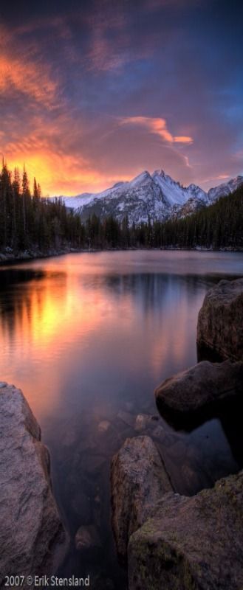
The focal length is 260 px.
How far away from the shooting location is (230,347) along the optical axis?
8.95 m

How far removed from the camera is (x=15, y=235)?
6338 centimetres

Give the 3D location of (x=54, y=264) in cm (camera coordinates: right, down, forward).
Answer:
(-1480, -675, 5806)

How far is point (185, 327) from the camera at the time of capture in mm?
14820

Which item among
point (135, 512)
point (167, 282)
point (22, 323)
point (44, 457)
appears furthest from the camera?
point (167, 282)

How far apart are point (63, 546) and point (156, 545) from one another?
215cm

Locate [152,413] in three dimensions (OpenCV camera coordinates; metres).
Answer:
(0.82, 3.13, 6.97)

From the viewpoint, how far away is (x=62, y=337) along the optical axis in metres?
13.5

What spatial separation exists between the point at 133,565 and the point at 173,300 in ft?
66.7

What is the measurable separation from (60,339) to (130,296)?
40.3 feet

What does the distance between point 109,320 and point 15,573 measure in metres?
13.9

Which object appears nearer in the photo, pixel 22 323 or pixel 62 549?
pixel 62 549

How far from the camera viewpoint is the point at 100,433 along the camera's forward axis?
20.2 feet

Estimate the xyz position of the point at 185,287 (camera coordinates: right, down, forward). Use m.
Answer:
(6.89, -0.75, 28.28)

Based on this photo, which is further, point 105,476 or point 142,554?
point 105,476

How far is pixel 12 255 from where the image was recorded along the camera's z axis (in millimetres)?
65500

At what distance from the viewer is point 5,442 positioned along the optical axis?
4.45m

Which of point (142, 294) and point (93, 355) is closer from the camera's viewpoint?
point (93, 355)

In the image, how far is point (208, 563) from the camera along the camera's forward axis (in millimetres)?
2117

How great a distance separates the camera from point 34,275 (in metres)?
38.4

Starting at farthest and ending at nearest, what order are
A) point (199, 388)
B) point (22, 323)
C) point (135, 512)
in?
point (22, 323)
point (199, 388)
point (135, 512)

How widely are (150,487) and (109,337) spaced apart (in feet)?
31.7

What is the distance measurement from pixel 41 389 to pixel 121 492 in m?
5.06
